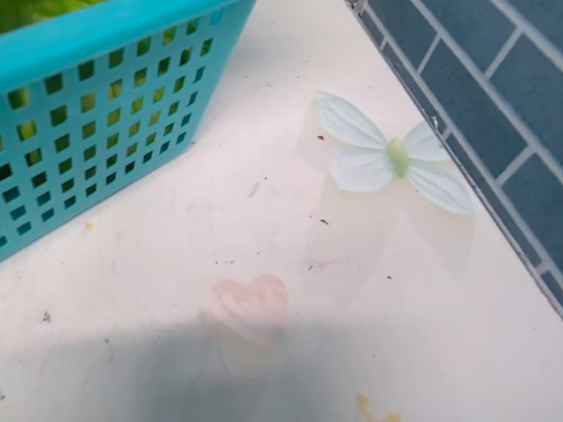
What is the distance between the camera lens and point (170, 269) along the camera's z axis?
173 millimetres

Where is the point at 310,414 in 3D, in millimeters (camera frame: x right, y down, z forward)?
(11, 76, 155)

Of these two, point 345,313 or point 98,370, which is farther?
point 345,313

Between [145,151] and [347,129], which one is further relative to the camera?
[347,129]

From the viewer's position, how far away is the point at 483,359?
0.635 ft

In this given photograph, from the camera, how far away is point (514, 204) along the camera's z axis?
1.078ft

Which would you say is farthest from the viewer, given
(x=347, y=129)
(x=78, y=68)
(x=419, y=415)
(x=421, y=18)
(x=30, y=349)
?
(x=421, y=18)

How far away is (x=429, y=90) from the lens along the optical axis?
0.391m

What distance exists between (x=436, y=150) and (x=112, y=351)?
0.745 ft

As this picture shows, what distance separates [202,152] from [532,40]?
0.784 feet

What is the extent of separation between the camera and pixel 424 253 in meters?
0.221

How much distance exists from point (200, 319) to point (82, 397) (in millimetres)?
55

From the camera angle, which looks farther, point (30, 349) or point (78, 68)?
point (30, 349)

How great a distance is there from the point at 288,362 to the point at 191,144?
0.124 metres

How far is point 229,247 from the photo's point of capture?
188 millimetres

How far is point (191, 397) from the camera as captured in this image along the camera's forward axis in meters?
0.145

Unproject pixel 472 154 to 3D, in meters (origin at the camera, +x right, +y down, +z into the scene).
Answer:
(0.153, -0.043, 0.358)

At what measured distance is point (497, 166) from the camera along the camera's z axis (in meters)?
0.338

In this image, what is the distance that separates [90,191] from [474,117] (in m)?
0.309

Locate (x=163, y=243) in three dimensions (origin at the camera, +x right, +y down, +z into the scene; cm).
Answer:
(-5.7, 1.5, 17.9)

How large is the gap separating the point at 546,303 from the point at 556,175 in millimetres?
109

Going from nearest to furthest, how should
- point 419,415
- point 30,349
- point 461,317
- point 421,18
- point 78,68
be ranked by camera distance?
point 78,68
point 30,349
point 419,415
point 461,317
point 421,18

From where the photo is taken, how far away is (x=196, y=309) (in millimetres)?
166
